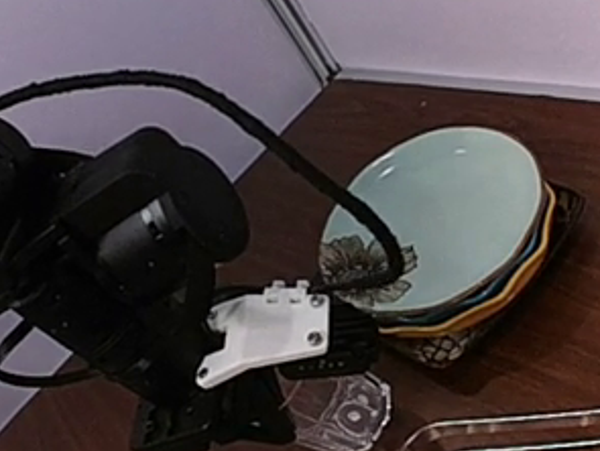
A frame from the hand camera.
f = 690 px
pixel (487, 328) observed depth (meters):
0.499
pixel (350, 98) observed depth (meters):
0.890
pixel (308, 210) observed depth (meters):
0.764
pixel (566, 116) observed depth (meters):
0.645
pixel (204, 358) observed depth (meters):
0.365
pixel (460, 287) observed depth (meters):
0.489
